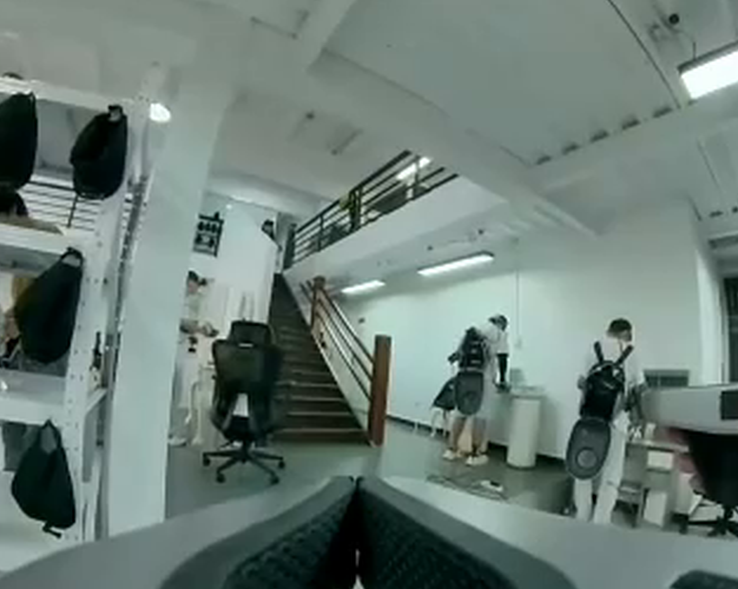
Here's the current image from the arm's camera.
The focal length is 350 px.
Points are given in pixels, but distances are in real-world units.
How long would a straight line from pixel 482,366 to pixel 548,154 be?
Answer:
204.0 cm
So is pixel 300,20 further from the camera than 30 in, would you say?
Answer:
yes
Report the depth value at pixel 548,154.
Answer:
251.9 cm
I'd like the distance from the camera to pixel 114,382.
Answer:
109.8 cm
